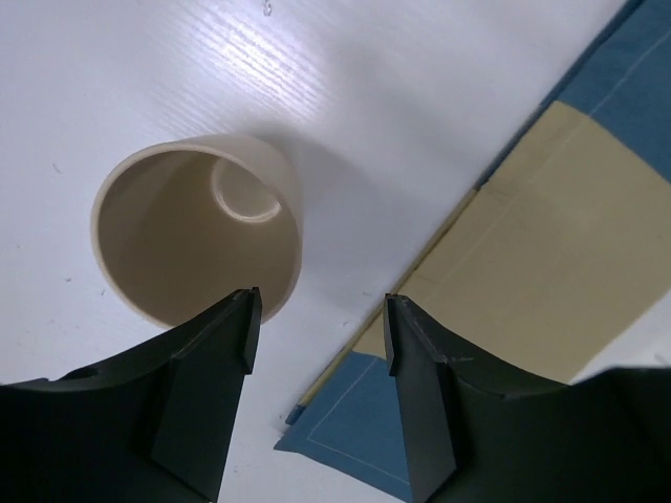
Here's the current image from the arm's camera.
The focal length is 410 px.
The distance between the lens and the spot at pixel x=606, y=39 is 214mm.
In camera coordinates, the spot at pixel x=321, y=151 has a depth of 241mm.
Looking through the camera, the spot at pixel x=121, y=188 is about 155mm away.
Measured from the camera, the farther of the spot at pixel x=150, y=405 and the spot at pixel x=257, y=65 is the spot at pixel x=257, y=65.
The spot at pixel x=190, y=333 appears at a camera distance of 101mm.
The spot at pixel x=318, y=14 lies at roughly 214mm from the camera.
